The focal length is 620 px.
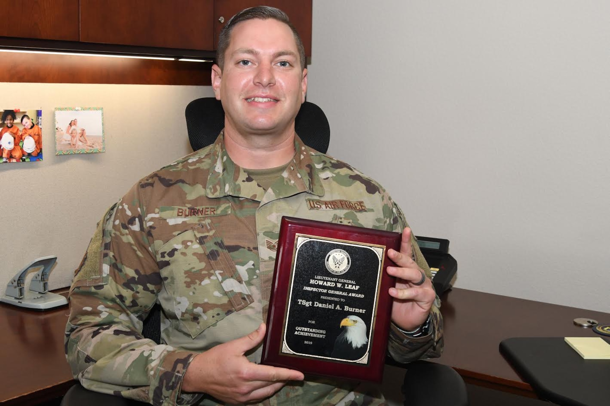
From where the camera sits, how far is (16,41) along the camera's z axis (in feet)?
5.03

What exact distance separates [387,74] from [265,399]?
150cm

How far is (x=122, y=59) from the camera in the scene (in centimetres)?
220

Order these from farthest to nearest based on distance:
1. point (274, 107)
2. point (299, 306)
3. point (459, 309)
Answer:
point (459, 309), point (274, 107), point (299, 306)

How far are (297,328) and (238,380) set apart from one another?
147 millimetres

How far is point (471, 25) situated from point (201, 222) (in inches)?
52.6

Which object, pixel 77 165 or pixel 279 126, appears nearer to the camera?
pixel 279 126

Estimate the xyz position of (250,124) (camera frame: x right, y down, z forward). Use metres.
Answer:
(-0.12, -0.18, 1.41)

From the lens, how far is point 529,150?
2.12 metres

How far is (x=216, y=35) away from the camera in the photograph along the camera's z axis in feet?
6.64

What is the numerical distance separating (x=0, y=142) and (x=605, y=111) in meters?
1.88

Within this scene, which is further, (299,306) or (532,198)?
(532,198)

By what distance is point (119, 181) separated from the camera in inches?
88.7

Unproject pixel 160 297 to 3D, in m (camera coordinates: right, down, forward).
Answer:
(-0.33, 0.22, 1.42)

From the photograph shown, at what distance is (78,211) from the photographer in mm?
2137

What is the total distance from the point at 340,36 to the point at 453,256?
3.30 ft

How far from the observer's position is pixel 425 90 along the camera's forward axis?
2.34 m

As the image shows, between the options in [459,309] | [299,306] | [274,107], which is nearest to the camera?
[299,306]

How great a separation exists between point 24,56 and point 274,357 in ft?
4.30

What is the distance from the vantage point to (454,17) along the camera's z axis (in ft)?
7.38

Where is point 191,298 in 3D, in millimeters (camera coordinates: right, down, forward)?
(-249, 210, 1366)

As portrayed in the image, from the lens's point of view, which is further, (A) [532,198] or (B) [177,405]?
(A) [532,198]

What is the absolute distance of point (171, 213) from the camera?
1406 mm
